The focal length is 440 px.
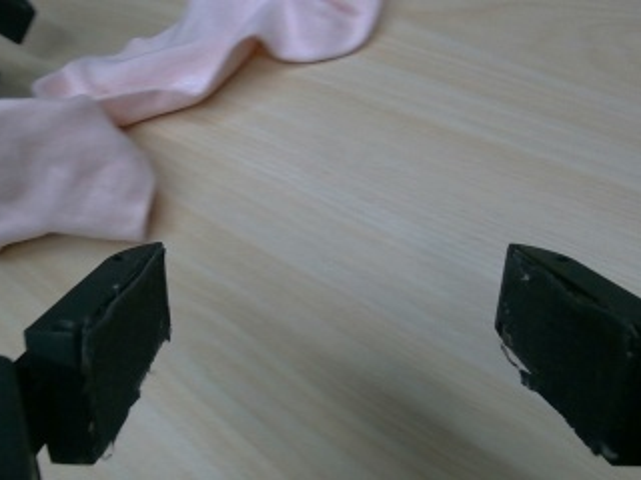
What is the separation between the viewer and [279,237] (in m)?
0.169

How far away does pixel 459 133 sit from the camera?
177mm

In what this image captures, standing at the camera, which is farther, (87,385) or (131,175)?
(131,175)

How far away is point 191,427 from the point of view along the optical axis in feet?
0.471

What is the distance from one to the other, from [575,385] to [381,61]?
164 millimetres

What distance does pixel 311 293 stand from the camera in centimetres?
15.8

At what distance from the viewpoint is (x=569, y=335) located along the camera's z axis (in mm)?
75

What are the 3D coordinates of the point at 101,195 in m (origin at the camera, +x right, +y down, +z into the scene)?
(-0.088, -0.018, 0.169)

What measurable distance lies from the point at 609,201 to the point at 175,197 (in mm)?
166

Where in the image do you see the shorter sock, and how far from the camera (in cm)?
(33,181), 16.3 cm

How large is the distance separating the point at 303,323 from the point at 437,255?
5.3 cm

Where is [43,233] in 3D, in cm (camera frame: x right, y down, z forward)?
(-11.5, -0.3, 17.3)

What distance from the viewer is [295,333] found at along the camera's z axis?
15.2 centimetres

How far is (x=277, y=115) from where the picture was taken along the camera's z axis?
19.5 centimetres

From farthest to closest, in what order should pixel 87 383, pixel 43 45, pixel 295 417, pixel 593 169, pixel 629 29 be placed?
pixel 43 45 > pixel 629 29 > pixel 593 169 > pixel 295 417 > pixel 87 383

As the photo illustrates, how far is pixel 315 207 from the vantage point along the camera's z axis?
173 mm

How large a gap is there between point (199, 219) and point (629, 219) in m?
0.157

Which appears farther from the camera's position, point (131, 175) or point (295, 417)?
point (131, 175)

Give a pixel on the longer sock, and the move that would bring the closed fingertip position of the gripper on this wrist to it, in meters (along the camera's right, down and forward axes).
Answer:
[241,41], offset (-0.038, -0.099, 0.083)
